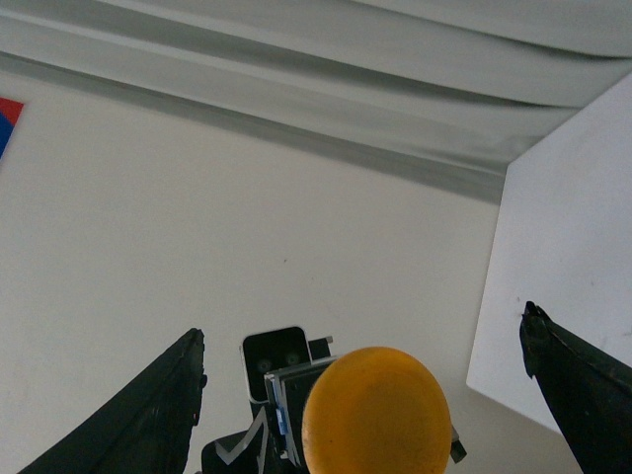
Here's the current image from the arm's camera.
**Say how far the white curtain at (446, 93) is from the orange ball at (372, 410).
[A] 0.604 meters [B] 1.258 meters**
A

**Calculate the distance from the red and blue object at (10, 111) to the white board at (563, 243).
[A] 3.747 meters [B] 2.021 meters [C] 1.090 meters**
C

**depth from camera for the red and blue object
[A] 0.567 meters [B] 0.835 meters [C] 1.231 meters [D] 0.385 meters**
B

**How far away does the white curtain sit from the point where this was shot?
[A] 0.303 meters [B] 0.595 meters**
B

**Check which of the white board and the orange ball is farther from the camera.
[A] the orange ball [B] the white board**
B

